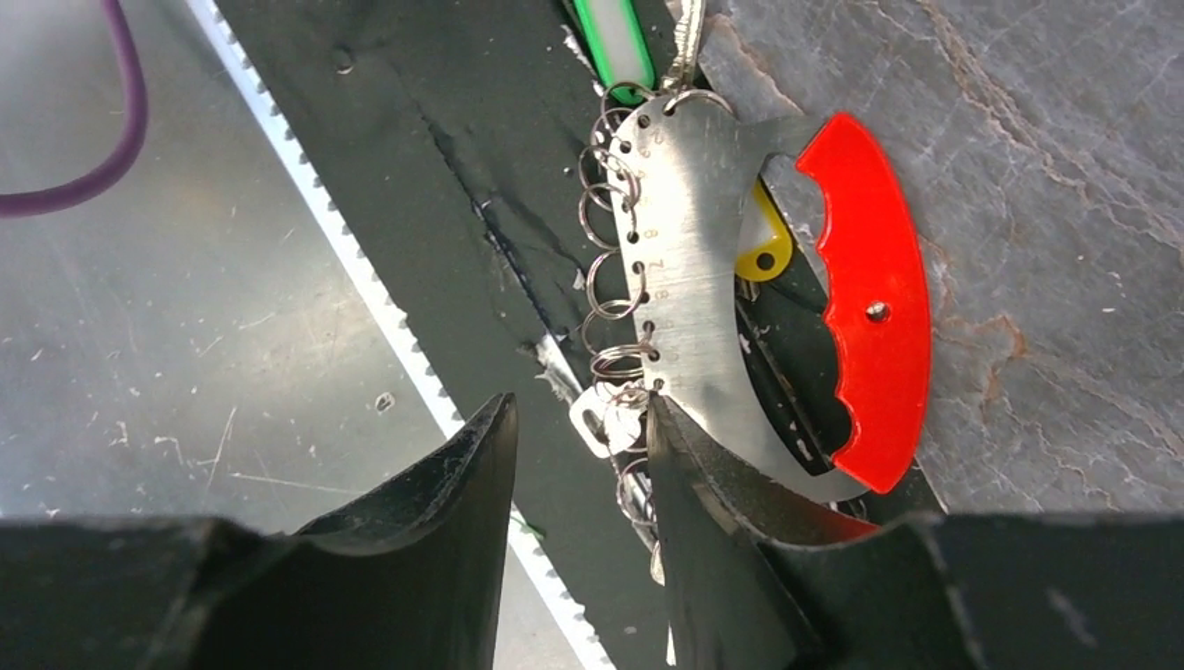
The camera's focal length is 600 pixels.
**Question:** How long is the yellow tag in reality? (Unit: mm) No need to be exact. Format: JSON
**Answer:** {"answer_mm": 26}

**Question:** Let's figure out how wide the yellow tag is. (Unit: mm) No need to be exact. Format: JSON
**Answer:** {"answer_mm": 15}

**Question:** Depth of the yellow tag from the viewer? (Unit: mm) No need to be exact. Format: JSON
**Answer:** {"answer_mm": 195}

